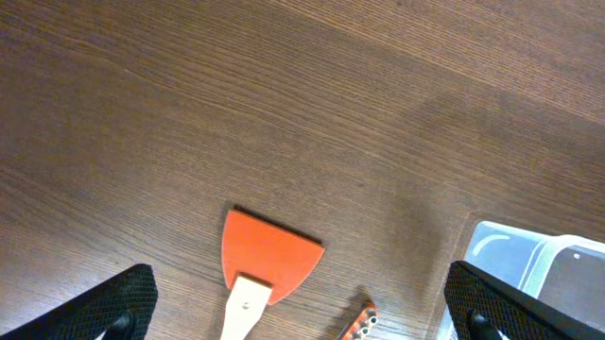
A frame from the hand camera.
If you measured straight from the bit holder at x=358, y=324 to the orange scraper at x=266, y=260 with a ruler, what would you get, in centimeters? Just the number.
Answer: 11.1
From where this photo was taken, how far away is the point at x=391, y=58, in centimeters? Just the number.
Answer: 29.0
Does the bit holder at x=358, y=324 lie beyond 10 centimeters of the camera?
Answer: Yep
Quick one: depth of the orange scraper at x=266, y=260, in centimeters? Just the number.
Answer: 29.2
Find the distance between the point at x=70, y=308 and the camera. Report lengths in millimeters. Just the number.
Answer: 65
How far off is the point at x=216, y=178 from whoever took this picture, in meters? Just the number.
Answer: 0.295
